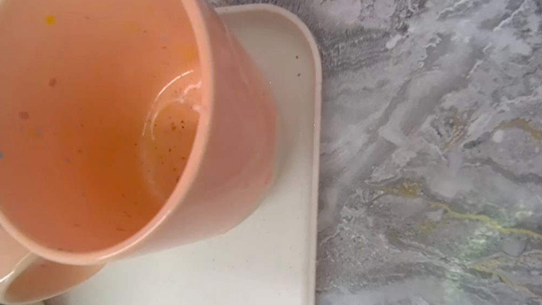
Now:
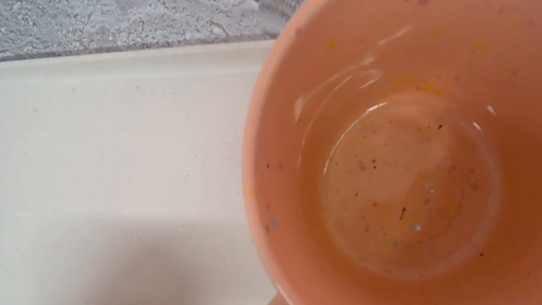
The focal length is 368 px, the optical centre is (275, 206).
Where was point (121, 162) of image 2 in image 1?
hidden
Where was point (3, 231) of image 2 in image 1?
out of view
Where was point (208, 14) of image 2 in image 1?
out of view
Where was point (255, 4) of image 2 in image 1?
out of view
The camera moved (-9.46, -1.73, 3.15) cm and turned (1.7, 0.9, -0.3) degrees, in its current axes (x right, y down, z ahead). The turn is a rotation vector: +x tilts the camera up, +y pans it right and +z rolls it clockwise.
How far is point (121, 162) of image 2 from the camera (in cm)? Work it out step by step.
Same point in image 1: hidden, so can't triangulate
Depth by eye ≈ 20.2 cm
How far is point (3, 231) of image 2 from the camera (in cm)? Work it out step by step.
Same point in image 1: out of view, so can't triangulate
Depth by eye ≈ 22.1 cm
